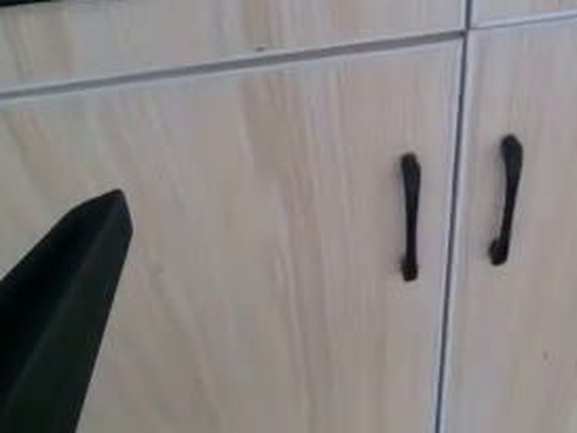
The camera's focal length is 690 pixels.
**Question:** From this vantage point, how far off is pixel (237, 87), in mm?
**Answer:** 444

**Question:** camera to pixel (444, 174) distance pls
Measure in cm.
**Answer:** 52.3

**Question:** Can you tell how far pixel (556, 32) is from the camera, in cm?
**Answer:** 44.1

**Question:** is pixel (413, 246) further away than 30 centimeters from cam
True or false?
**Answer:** true

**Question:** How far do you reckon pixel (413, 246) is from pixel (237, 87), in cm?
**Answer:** 21.0

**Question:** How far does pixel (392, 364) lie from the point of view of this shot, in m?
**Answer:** 0.730

